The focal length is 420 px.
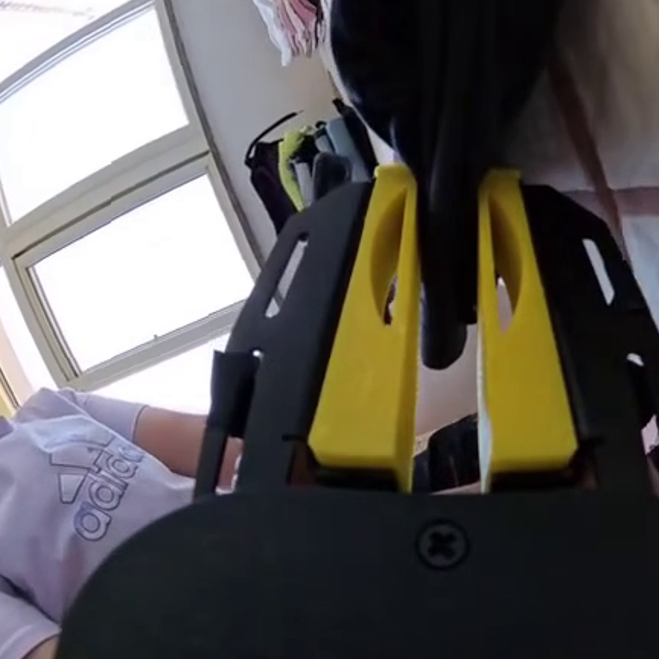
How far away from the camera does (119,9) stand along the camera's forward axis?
1.32 metres

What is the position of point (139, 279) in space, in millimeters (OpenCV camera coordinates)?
(-785, -168, 1702)

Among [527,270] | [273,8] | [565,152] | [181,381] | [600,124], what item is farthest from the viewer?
[181,381]

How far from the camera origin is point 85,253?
168.6 centimetres

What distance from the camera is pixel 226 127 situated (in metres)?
1.41

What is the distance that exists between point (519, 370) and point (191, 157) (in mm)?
1618

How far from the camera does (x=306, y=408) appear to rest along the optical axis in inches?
2.89

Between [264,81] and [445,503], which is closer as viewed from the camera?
[445,503]

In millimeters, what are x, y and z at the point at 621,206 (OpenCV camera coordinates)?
(102, -40, 120)

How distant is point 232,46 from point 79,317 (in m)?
1.30

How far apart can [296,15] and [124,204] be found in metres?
1.08

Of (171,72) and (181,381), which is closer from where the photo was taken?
(171,72)

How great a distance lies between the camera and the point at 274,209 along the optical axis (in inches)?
40.57

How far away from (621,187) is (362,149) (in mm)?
841

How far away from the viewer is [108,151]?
152.7cm

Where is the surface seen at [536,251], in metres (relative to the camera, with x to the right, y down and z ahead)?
(0.044, -0.016, 0.082)

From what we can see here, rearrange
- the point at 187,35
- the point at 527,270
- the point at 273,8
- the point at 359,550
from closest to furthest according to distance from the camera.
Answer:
the point at 359,550 → the point at 527,270 → the point at 273,8 → the point at 187,35

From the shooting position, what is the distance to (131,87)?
56.32 inches

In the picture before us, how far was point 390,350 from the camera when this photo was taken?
3.00 inches

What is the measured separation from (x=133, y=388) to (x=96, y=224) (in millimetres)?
716

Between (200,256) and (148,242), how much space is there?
8.90 inches

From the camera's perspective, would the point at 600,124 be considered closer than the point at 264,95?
Yes

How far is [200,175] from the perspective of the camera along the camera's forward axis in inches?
58.77
